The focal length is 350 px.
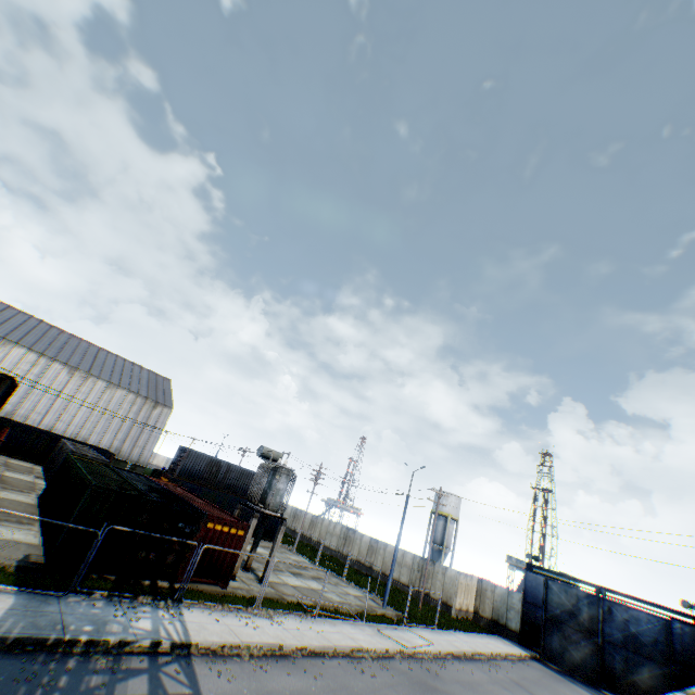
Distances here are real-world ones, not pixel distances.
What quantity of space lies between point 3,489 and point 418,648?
1036 inches

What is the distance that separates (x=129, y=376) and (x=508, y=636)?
60938 millimetres

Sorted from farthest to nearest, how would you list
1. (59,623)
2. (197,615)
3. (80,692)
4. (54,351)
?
(54,351) > (197,615) > (59,623) > (80,692)

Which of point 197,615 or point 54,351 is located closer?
point 197,615

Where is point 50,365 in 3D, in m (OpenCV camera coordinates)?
(-40.70, 2.46, 47.62)

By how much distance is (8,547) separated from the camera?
1349 centimetres

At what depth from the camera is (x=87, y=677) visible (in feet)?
27.6

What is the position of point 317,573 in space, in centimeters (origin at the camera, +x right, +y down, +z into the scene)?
(-247, 1876, 2880)

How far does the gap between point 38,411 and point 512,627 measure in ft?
192

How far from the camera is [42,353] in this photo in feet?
156

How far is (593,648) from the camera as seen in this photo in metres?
25.8

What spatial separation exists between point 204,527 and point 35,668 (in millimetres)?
9024

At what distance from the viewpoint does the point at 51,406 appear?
4628 cm

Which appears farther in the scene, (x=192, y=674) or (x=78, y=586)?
(x=78, y=586)

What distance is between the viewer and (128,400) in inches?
2095

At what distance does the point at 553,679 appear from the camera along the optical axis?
2247cm

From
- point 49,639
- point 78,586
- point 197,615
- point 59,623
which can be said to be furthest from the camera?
point 197,615

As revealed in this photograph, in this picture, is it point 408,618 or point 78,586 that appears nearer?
point 78,586

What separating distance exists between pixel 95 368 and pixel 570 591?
63869mm

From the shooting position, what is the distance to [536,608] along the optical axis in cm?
2903

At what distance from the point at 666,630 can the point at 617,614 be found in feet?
8.85

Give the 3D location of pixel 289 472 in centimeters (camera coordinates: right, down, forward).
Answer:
(-377, 813, 2253)

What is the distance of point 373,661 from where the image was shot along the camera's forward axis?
15.3m
